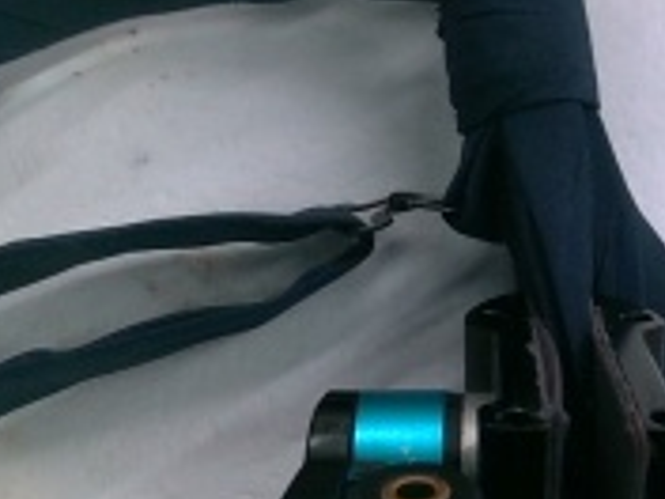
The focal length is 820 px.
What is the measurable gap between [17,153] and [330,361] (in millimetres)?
57

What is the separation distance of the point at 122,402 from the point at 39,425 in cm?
1.2

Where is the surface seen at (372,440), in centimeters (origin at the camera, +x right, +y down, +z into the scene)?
(0.4, 1.9, 8.0)

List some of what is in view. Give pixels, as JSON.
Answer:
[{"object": "dark bow tie", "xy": [534, 137]}]

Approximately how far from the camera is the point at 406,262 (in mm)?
123

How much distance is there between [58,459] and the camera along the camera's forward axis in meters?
0.119

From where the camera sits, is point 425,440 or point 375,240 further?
point 375,240

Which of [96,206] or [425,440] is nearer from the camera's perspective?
[425,440]

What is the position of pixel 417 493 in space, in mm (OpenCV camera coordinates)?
(7, 21, 71)

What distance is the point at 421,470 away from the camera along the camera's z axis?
0.073 meters

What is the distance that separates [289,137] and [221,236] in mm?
20

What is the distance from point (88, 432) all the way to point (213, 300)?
0.082ft

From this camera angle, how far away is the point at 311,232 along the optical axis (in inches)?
4.82

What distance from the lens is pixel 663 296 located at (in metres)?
0.107

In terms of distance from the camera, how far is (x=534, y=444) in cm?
7.4

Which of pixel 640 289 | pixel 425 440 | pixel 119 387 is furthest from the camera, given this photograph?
pixel 119 387

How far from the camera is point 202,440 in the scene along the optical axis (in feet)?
0.385

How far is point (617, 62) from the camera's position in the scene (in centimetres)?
13.0
